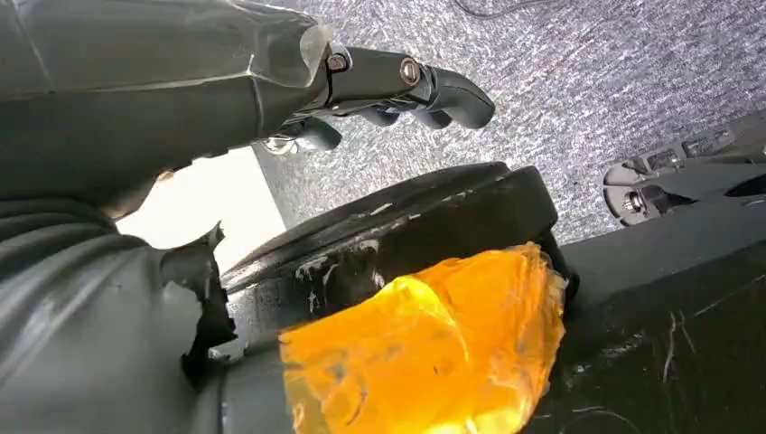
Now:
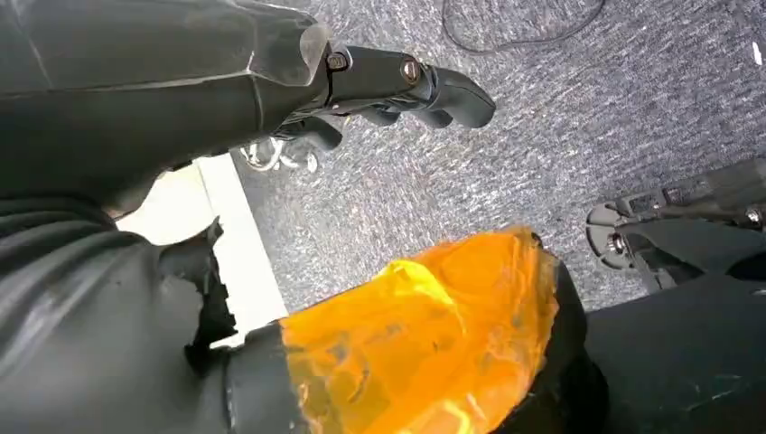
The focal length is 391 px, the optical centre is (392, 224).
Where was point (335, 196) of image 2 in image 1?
[352, 175]
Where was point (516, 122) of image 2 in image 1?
[528, 86]
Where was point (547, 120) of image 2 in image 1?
[560, 81]
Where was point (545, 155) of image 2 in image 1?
[559, 118]
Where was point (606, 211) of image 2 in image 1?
[623, 170]
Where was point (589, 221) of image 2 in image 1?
[606, 183]
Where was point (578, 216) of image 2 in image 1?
[595, 178]
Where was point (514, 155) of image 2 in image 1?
[527, 120]
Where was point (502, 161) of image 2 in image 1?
[516, 127]
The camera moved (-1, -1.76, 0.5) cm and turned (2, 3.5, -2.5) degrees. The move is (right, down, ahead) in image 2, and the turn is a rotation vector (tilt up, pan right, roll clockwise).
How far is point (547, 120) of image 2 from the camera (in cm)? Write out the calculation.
In image 1: (560, 81)
Lens distortion: small
Corrected for the turn = (560, 81) rotated by (-2, -3.5, 2.5) degrees = (536, 106)
Shift in y = 106 - 120 = -14 px
Pixels from centre = 106 - 224 = -118 px
Depth = (focal length * move down - pixels from centre * move ahead) / shift = (391 * (-1.76) - (-118) * 0.5) / (-14) = (-688.16 - (-59)) / (-14) = -629.16 / (-14) = 44.9 cm
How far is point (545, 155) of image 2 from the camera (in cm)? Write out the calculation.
In image 1: (559, 118)
Lens distortion: small
Corrected for the turn = (559, 118) rotated by (-2, -3.5, 2.5) degrees = (534, 141)
Shift in y = 141 - 155 = -14 px
Pixels from centre = 141 - 224 = -83 px
Depth = (focal length * move down - pixels from centre * move ahead) / shift = (391 * (-1.76) - (-83) * 0.5) / (-14) = (-688.16 - (-41.5)) / (-14) = -646.66 / (-14) = 46.2 cm
